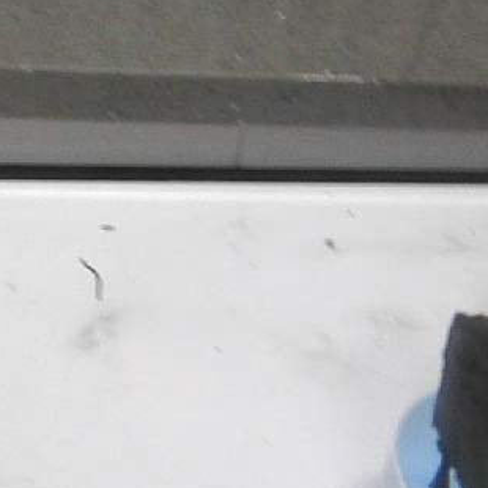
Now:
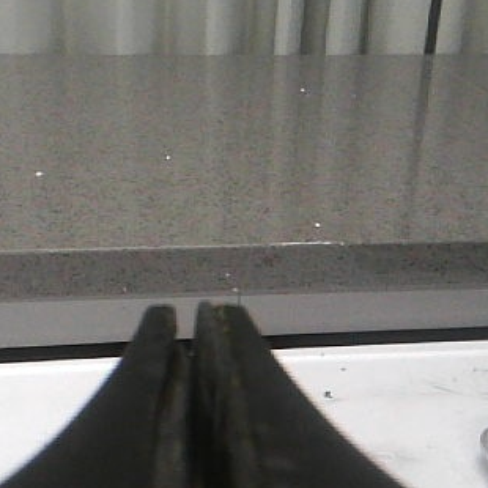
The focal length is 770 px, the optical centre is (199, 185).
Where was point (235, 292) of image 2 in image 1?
[239, 124]
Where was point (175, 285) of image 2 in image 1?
[171, 114]
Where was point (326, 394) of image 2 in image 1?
[327, 242]
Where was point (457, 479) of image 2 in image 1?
hidden
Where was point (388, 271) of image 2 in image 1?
[421, 114]
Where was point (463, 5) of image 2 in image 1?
out of view
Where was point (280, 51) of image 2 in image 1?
out of view
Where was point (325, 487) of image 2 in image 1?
on the gripper
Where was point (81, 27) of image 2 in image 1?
out of view
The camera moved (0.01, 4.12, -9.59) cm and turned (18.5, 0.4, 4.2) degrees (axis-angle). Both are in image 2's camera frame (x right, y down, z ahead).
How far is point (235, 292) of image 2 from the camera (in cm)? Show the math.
In image 1: (239, 124)
Lens distortion: small
Corrected for the turn = (239, 124) rotated by (-18.5, -0.4, -4.2) degrees = (239, 374)
Disparity in y = 374 - 292 = 82 px
Pixels from centre = 374 - 185 = 189 px
Depth = (focal length * move down - pixels from centre * move ahead) / disparity = (770 * 4.12 - 189 * (-9.59)) / 82 = (3172.4 - (-1812.51)) / 82 = 4984.91 / 82 = 60.8 cm
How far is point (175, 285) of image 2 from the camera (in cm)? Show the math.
In image 1: (171, 114)
Lens distortion: small
Corrected for the turn = (171, 114) rotated by (-18.5, -0.4, -4.2) degrees = (169, 368)
Disparity in y = 368 - 285 = 83 px
Pixels from centre = 368 - 185 = 183 px
Depth = (focal length * move down - pixels from centre * move ahead) / disparity = (770 * 4.12 - 183 * (-9.59)) / 83 = (3172.4 - (-1754.97)) / 83 = 4927.37 / 83 = 59.4 cm
